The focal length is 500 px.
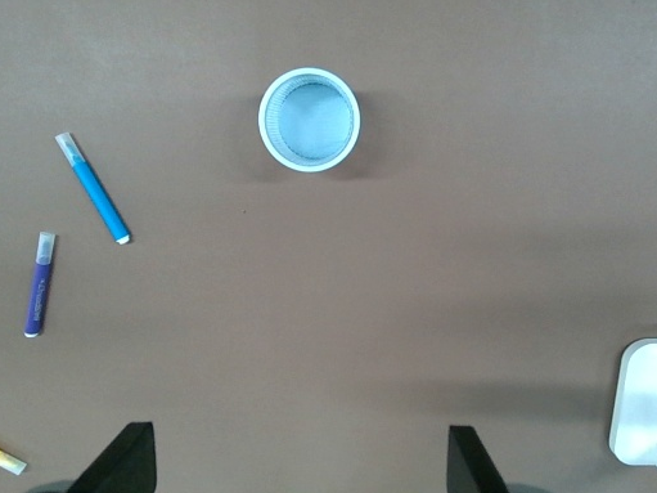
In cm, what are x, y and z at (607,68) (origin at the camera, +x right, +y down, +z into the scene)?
(29.4, -18.7, 51.6)

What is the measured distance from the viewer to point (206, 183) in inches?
22.03

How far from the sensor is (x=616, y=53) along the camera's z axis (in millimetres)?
512

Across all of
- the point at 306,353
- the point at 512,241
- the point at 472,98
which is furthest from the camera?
the point at 306,353

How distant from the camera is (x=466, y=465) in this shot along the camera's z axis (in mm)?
125

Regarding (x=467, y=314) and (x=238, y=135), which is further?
(x=467, y=314)

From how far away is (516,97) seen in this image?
52.6 centimetres

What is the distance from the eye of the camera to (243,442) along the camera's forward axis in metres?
0.636

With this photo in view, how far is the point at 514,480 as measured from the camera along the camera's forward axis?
0.636 metres

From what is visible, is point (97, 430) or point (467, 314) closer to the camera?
point (467, 314)

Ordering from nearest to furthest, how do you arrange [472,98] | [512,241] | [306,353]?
[472,98] < [512,241] < [306,353]

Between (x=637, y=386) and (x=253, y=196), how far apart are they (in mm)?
509

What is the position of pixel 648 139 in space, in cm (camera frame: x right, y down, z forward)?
(34.8, -11.6, 53.1)

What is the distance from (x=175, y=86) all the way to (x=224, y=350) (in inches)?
12.10

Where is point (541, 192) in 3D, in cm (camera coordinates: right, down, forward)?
(23.8, -6.0, 54.8)

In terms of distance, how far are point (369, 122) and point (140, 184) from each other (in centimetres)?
26.4

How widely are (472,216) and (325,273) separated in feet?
0.586

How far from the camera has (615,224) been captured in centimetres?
55.4

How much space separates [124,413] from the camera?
0.632 meters

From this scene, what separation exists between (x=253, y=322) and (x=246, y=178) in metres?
0.171

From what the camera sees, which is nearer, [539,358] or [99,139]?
[99,139]

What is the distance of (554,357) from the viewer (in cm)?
59.4

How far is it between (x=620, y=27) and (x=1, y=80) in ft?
2.148
